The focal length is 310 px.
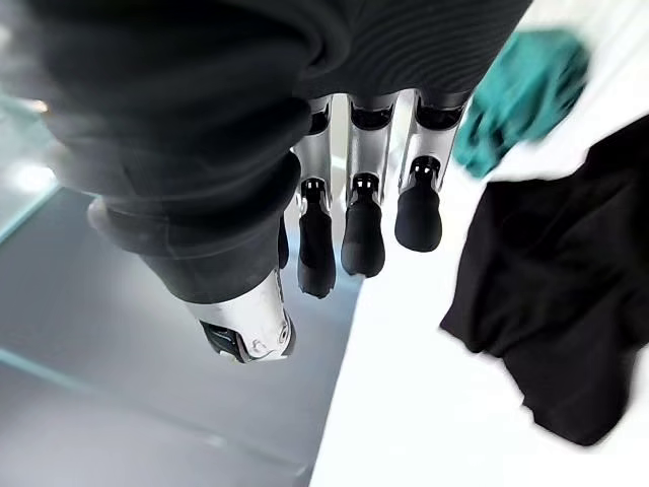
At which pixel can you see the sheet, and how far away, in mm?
(406, 405), 508 mm

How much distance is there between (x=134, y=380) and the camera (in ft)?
3.60

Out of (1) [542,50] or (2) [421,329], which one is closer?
(1) [542,50]

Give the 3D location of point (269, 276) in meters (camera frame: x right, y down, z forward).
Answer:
(-0.012, 0.006, 0.079)

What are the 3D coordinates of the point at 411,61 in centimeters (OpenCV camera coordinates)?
(2.1, -4.4, 6.9)

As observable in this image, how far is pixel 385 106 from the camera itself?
113 millimetres

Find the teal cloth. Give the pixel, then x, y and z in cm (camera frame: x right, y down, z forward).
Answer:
(522,91), at (21.4, -16.9, 31.5)

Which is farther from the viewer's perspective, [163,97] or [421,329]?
[421,329]

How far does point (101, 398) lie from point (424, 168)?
132.7 centimetres

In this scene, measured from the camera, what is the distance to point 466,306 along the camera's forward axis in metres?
0.28

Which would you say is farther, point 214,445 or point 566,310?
point 214,445

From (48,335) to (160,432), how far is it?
51.7cm

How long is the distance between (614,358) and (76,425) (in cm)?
138.5

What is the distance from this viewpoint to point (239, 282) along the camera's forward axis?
0.07m

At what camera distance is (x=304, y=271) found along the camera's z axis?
0.412 feet

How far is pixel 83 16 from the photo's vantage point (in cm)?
3.3

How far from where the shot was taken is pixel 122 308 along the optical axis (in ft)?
3.74

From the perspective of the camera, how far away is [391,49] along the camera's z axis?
0.209ft

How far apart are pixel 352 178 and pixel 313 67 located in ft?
0.29
